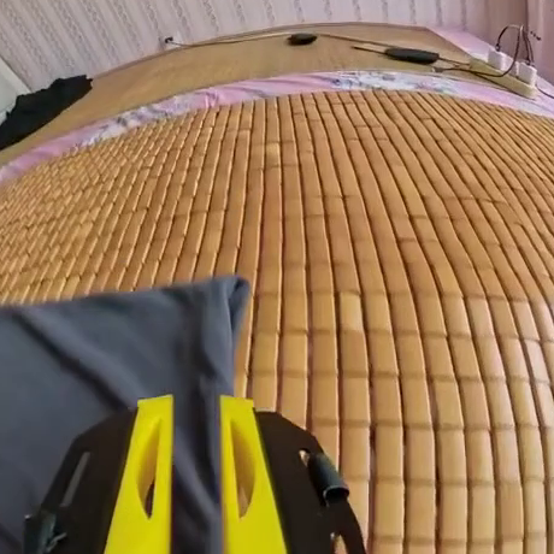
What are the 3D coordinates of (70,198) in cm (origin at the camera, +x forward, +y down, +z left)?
(59.8, -18.1, 38.4)

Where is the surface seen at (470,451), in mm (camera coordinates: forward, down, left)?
(222, 115, -156)

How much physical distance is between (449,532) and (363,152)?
1.608ft

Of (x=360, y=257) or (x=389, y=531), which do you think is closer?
(x=389, y=531)

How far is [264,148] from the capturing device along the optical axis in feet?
1.839

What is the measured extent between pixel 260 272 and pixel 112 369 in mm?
181

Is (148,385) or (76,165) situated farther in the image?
(76,165)

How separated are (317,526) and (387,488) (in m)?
0.187

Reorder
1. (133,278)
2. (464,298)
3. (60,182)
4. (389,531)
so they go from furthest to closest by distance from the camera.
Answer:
(60,182), (133,278), (464,298), (389,531)

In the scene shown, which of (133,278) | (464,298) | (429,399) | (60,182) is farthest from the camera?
(60,182)

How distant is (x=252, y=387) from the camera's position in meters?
0.272

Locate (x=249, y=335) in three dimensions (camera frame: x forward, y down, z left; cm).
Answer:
(30.9, 5.2, 2.4)

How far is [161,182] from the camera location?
0.545 m

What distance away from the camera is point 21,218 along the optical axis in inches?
23.50

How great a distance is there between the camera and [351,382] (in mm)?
268

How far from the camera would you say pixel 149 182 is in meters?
0.553

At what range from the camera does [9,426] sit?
0.264 meters

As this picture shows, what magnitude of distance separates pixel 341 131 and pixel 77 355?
531 mm

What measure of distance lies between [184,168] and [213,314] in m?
0.345

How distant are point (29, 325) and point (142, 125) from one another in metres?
0.596

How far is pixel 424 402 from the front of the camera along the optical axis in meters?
0.251

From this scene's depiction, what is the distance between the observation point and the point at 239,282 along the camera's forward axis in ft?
1.112

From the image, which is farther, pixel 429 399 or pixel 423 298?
pixel 423 298
